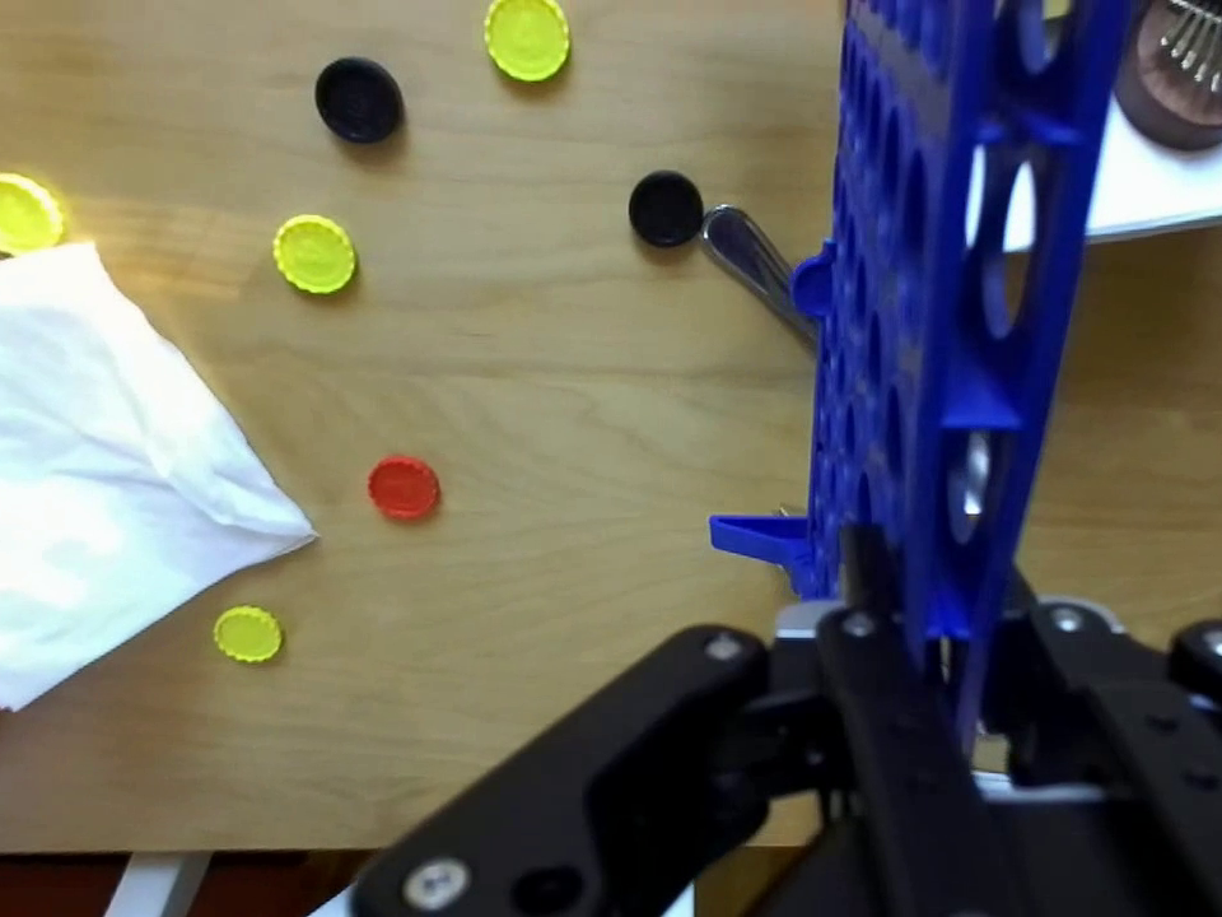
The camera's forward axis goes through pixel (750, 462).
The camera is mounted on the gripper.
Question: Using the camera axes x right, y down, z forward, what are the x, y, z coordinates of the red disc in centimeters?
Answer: (-16.6, 1.1, 44.6)

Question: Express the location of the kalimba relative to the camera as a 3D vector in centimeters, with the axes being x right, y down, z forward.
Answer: (15.1, -13.1, 32.6)

